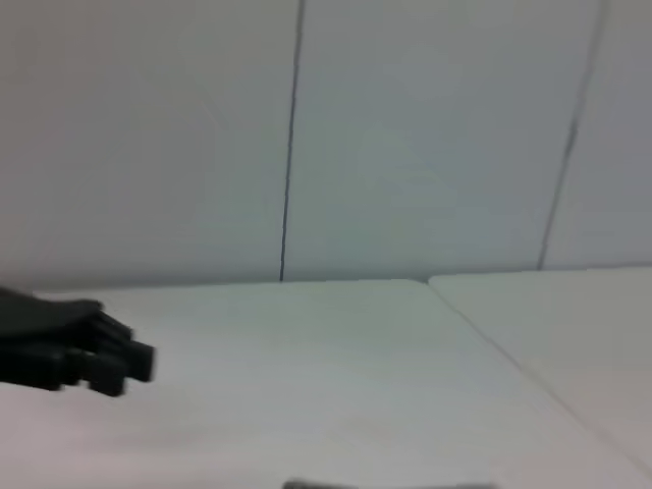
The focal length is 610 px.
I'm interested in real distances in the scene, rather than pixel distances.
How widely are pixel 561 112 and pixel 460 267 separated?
0.232 meters

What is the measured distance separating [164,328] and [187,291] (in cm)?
8.8

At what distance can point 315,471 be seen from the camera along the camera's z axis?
0.451 meters

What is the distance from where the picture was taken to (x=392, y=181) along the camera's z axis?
0.754 metres

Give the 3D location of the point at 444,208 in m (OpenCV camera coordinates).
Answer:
(0.143, -0.048, 0.788)

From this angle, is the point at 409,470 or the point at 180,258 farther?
the point at 180,258

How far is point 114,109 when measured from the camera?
640mm

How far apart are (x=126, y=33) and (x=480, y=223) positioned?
47.8 centimetres

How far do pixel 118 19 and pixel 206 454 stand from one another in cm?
41.7

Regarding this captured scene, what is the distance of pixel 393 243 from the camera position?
0.792m

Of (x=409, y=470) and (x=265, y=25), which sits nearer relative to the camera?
(x=409, y=470)

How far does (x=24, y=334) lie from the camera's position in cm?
31.5

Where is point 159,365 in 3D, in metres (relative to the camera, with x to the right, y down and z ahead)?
(-0.157, 0.108, 0.564)

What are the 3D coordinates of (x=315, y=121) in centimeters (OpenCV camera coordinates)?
(-1.9, -14.1, 69.8)

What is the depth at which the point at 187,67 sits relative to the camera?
640 millimetres

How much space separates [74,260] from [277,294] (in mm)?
229

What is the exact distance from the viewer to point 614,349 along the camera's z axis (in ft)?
2.211

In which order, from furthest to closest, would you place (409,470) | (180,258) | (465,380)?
(180,258)
(465,380)
(409,470)

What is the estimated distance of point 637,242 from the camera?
89.4 cm

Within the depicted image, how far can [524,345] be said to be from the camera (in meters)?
0.663

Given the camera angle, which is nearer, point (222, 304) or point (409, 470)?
point (409, 470)

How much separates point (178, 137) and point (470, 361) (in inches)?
15.20

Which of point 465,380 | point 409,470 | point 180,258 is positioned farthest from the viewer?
point 180,258
